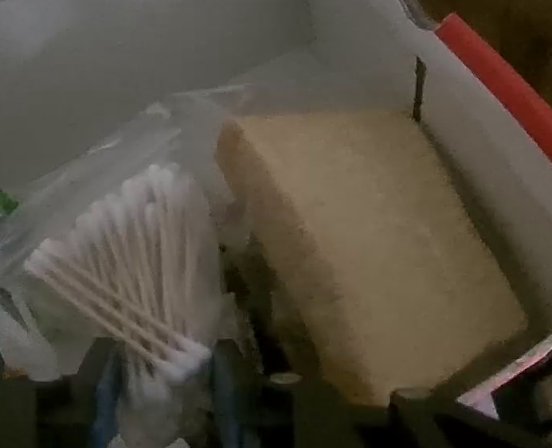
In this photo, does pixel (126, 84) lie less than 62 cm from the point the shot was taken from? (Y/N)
Y
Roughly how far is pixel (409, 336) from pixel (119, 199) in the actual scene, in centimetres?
It's about 9 cm.
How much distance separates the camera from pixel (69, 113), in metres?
Roughly 0.27 m from the viewpoint.
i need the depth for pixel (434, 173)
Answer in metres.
Somewhere near 0.20 m.
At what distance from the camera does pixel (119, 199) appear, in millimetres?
Pixel (119, 199) sits about 166 mm away.
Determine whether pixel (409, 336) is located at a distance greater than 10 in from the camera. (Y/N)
N
